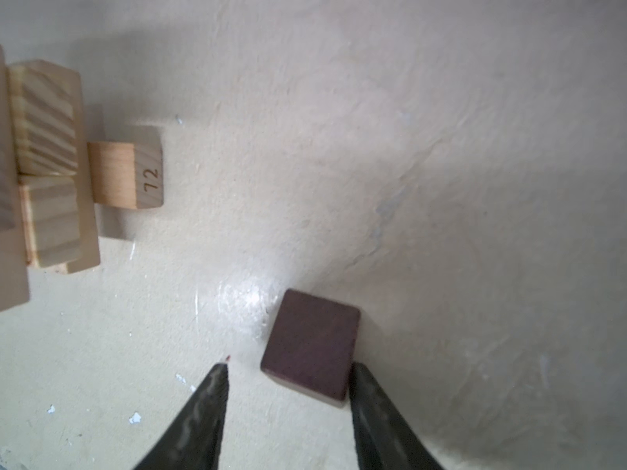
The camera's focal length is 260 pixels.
Let me know the depth of the dark-brown block located at [310, 349]. [millimeters] Roughly is fine.
94 mm
Estimate the camera's range to point [3, 404]. [millimeters] Roughly is fine.
181 mm
The tower located at [44, 122] from the dark-brown block located at [310, 349], distance in millimeters? Roughly is fine.
111 mm
